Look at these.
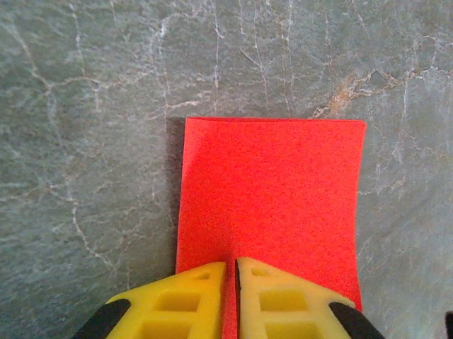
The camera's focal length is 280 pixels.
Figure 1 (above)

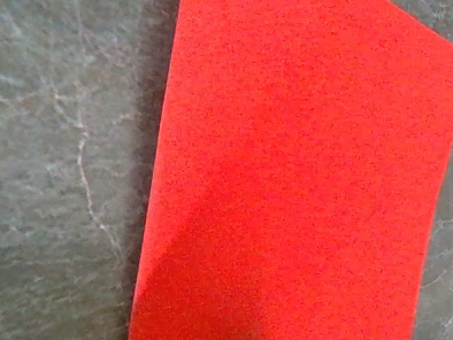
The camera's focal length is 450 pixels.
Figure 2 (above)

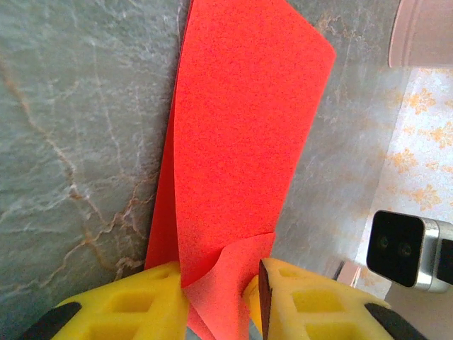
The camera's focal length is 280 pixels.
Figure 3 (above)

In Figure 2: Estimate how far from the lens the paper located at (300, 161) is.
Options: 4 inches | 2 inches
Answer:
4 inches
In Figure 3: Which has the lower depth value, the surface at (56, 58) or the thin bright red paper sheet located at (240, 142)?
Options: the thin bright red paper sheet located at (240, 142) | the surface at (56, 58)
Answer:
the surface at (56, 58)
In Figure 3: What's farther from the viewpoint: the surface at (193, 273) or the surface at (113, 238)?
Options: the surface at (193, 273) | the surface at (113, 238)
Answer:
the surface at (193, 273)
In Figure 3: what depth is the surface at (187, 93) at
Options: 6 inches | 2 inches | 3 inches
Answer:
3 inches
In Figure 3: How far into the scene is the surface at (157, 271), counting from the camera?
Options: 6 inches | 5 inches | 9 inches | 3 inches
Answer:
3 inches
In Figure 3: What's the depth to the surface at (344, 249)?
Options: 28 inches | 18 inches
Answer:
18 inches
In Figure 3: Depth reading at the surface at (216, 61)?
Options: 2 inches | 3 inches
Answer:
3 inches
